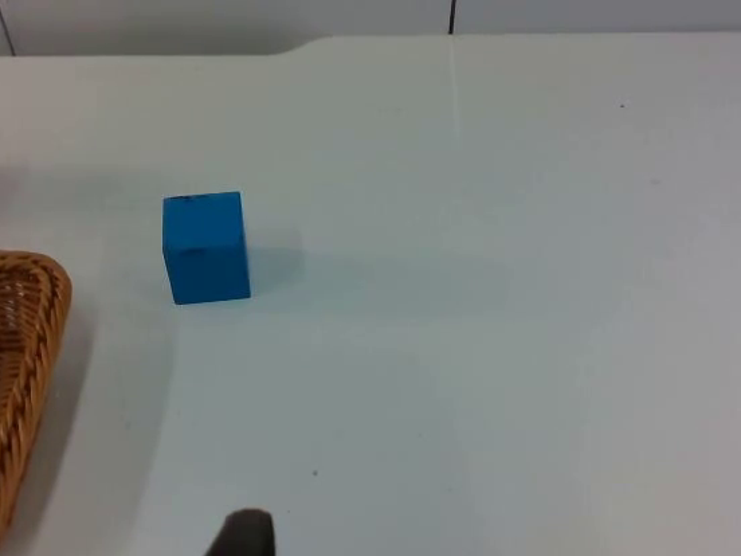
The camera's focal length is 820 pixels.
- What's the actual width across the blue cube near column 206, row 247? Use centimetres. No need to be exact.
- Approximately 5 centimetres.
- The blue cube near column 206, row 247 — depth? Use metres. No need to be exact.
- 0.49 metres from the camera.
